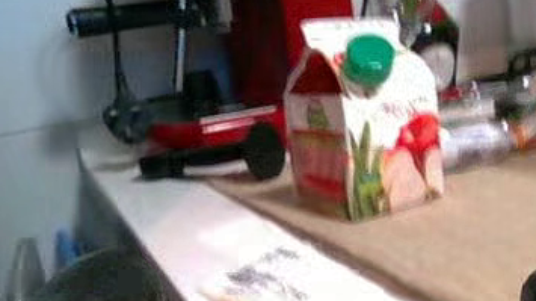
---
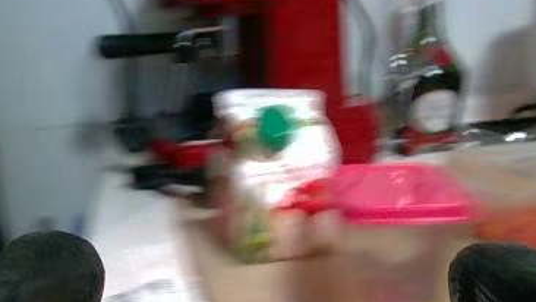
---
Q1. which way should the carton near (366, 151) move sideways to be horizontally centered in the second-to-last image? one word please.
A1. left

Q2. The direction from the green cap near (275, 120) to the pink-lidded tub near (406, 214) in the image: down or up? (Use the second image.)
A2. down

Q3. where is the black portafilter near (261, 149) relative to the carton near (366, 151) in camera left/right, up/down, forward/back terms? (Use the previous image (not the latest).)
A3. 2.5in to the left / 0.7in up / 5.3in forward

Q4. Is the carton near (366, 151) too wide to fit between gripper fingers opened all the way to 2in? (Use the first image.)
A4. yep

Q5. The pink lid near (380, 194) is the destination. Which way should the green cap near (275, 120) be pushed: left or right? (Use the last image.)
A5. right

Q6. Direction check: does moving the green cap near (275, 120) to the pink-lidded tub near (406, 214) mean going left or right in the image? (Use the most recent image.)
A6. right

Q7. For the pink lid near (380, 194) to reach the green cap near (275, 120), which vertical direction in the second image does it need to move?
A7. up

